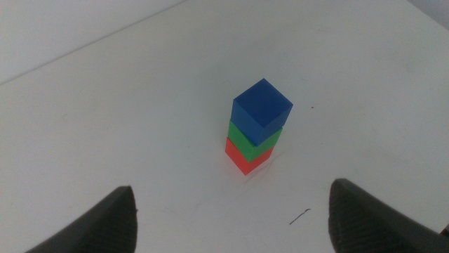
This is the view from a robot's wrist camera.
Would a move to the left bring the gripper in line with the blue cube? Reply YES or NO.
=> NO
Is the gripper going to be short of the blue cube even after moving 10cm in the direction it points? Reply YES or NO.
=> YES
